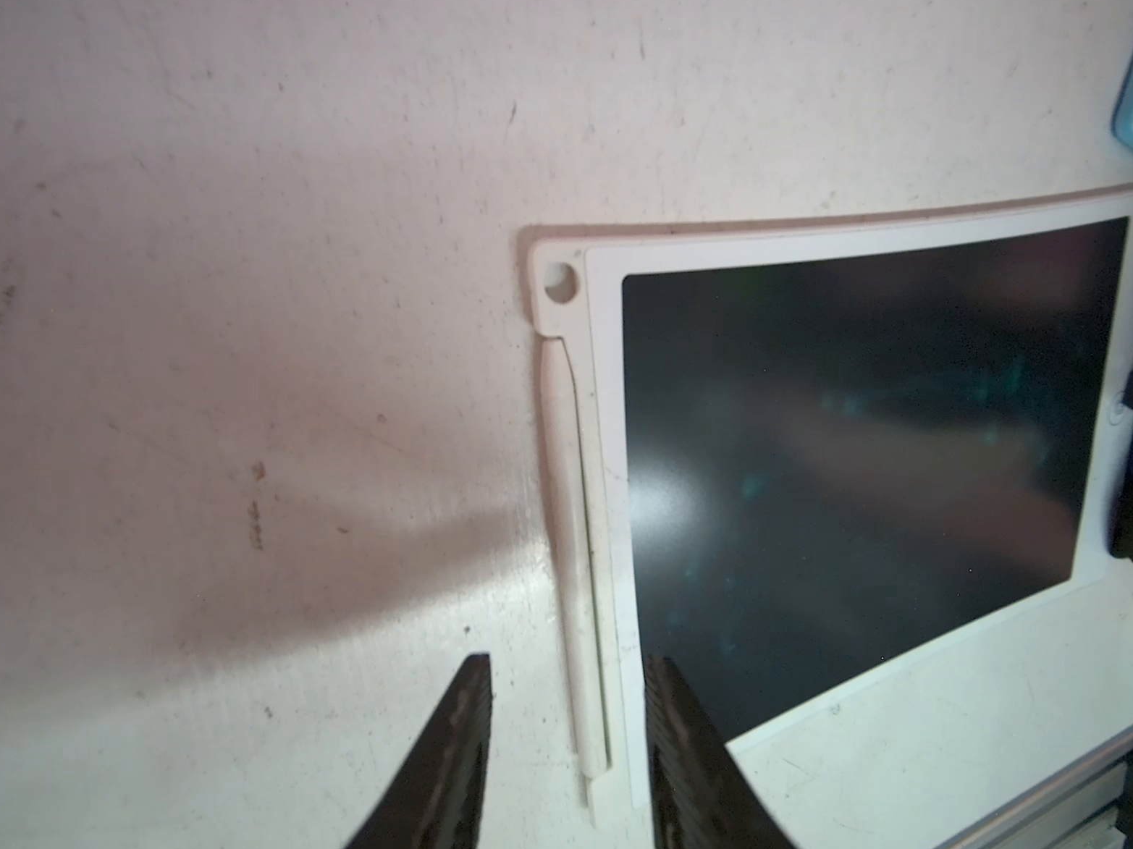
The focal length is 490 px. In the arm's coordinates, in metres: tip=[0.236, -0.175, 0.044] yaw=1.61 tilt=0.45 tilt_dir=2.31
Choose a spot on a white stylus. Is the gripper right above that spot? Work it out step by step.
White stylus: at (566, 509)
Where the gripper would land: (516, 595)
Offset right in the picture ≈ 0.013 m
Offset up in the picture ≈ 0.021 m
Picture right, in the arm's axes = (cos(yaw), sin(yaw)) = (cos(1.61), sin(1.61)) = (-0.039, 0.999)
Picture up, in the arm's axes = (-sin(yaw), cos(yaw)) = (-0.999, -0.039)
Move = offset right × picture right + offset up × picture up = 0.013 × (-0.039, 0.999) + 0.021 × (-0.999, -0.039) = (-0.021, 0.012) m
Goal = tip + move = (0.236, -0.175) + (-0.021, 0.012) = (0.215, -0.163) m
Distance to move = √((-0.021)² + 0.012²) = 0.024 m
Lined up (within 0.02 m)? 0.024 ≥ 0.02, so no
